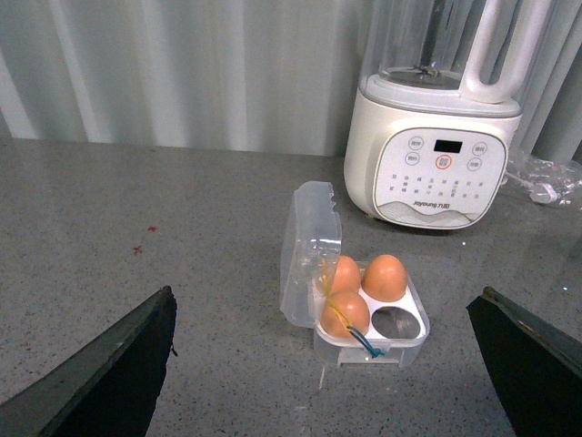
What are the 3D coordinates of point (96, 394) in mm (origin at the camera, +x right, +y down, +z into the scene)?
(-35, 31, 65)

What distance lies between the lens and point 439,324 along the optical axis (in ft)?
1.180

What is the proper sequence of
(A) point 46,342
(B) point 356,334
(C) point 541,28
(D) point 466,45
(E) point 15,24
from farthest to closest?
(E) point 15,24 > (D) point 466,45 > (C) point 541,28 > (A) point 46,342 > (B) point 356,334

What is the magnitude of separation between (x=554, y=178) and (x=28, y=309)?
772 mm

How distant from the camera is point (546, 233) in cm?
52.3

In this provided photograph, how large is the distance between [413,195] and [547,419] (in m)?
0.400

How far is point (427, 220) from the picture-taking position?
47.4 centimetres

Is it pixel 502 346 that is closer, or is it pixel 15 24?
pixel 502 346

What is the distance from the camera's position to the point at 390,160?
1.432 ft

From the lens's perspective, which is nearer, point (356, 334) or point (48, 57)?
point (356, 334)

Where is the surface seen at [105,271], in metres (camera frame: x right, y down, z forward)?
(-0.205, 0.053, 0.400)

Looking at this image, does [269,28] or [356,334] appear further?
[269,28]

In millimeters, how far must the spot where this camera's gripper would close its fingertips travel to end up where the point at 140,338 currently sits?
48

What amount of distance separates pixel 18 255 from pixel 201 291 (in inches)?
8.96

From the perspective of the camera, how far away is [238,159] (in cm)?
70.7

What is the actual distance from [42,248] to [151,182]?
20.6 cm

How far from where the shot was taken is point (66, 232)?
1.512 feet

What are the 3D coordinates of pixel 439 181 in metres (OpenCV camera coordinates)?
(0.182, -0.051, 0.441)

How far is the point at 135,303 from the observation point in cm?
36.1

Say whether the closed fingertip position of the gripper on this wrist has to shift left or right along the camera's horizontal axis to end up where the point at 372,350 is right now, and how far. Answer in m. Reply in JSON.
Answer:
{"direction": "right", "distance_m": 0.056}

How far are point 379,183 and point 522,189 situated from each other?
1.104ft

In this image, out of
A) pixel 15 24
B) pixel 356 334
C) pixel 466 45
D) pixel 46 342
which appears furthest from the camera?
pixel 15 24

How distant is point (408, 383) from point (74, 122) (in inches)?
29.38

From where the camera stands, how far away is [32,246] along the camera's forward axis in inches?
17.06

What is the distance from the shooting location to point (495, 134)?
0.411 metres

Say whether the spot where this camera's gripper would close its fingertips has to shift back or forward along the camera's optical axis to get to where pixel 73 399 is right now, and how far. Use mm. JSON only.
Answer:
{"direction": "back", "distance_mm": 41}

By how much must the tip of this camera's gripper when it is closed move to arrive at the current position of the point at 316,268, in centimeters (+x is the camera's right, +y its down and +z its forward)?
(0.9, 1.1, 16.2)
